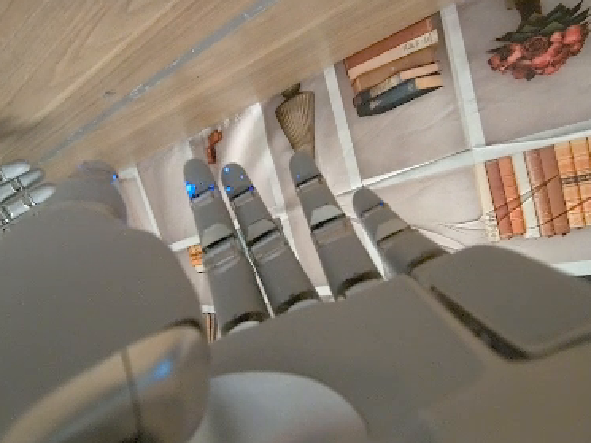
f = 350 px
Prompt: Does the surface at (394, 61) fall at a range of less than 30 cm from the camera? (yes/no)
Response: no

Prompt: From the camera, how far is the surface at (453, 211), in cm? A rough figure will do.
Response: 53 cm

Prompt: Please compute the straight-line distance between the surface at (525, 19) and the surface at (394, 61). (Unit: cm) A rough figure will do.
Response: 15 cm

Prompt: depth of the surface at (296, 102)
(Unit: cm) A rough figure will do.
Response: 60 cm

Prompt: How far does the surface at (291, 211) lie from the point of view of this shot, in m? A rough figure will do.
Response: 0.66 m

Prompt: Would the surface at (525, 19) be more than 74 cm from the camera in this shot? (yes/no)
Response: no

